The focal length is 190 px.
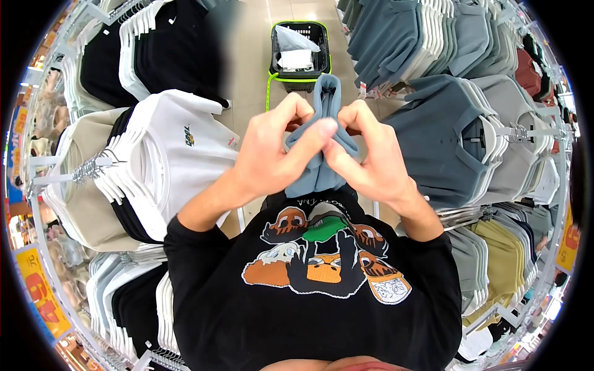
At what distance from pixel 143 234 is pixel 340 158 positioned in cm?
57.4

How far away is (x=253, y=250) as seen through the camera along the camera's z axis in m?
0.324

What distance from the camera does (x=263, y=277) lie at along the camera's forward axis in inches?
9.90

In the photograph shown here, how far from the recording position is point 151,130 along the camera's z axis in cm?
37.4

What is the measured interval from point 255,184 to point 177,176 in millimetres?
404

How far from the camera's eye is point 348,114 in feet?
0.572

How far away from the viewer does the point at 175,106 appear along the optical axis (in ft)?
1.498

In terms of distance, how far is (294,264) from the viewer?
26.4 cm

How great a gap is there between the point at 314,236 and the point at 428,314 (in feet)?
0.768

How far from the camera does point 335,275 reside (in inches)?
9.02

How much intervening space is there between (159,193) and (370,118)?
0.507 metres

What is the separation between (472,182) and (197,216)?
2.340 feet

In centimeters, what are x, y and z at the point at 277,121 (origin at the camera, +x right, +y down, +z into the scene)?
(-1.6, -5.8, 16.8)

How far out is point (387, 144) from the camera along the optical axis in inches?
6.43

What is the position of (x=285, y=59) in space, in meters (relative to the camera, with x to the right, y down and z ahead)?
(-0.061, -0.859, 1.098)

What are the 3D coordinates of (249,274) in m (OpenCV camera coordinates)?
(-0.070, 0.138, 0.268)

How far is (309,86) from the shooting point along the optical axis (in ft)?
3.863
